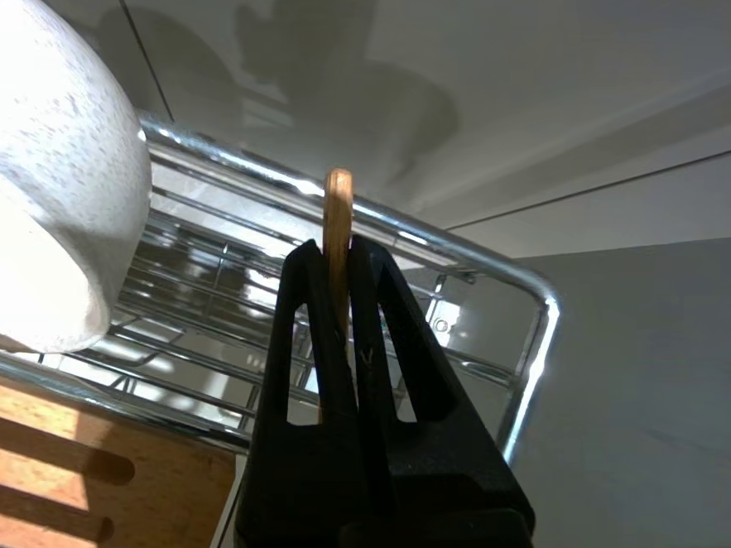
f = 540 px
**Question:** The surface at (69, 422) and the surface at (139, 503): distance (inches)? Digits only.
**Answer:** 1.3

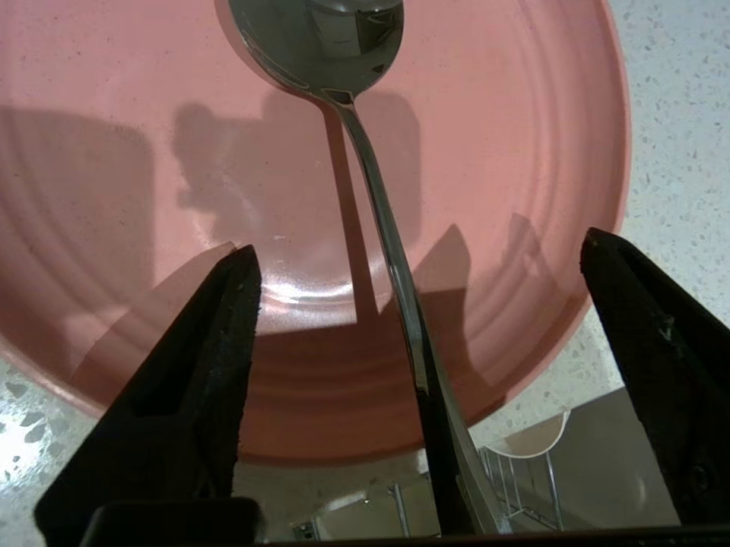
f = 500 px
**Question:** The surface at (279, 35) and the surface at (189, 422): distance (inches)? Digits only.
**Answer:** 4.2

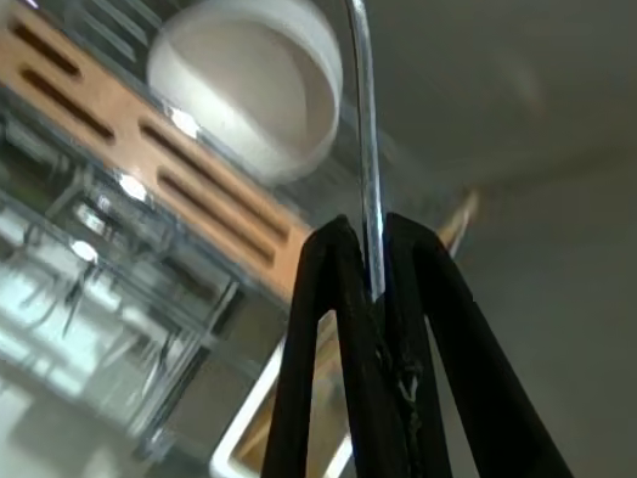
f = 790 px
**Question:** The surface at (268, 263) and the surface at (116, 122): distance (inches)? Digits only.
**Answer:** 5.0

